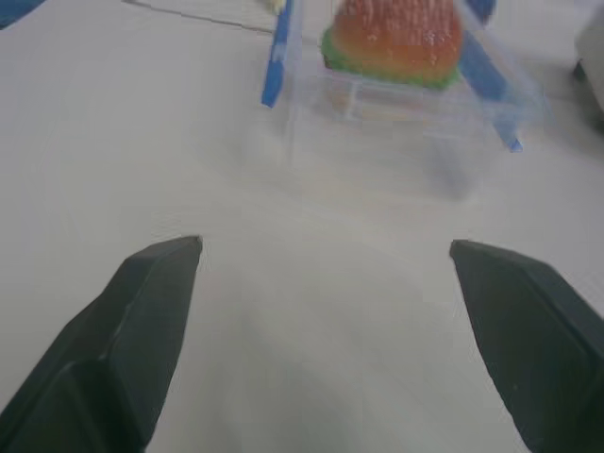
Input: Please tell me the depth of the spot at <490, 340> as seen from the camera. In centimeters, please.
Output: about 8.1 cm
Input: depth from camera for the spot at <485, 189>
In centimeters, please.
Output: about 20.5 cm
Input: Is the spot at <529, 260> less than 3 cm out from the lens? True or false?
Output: false
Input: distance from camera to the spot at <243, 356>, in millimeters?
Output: about 126 mm
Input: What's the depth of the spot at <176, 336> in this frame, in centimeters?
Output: about 8.1 cm
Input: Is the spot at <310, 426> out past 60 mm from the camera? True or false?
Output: true
